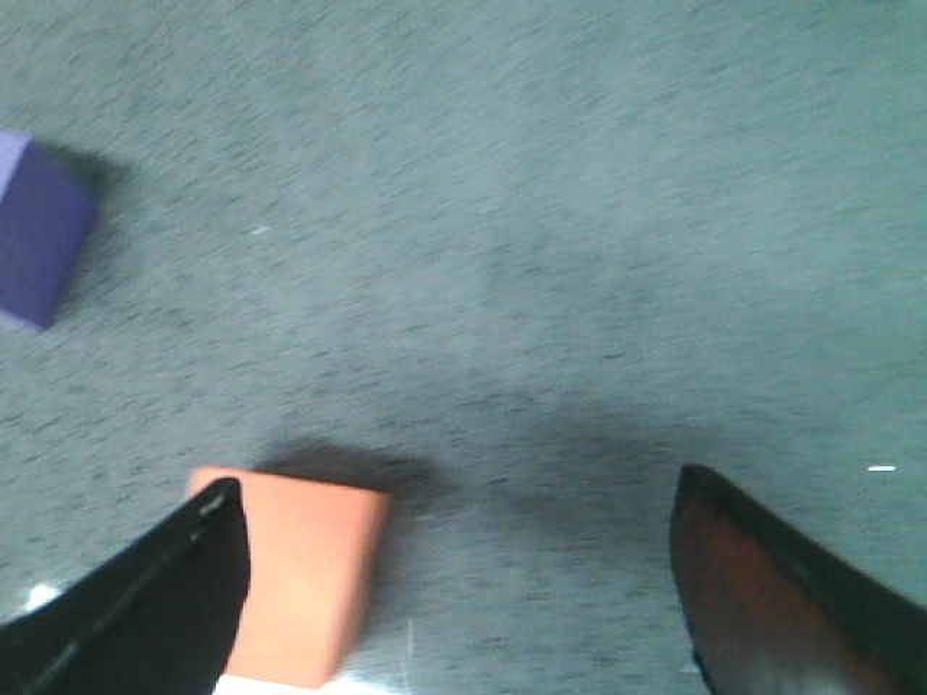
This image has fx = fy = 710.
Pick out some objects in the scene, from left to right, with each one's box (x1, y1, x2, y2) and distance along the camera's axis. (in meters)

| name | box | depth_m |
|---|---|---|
| purple block | [0, 129, 97, 329] | 0.279 |
| orange block | [187, 468, 387, 688] | 0.229 |

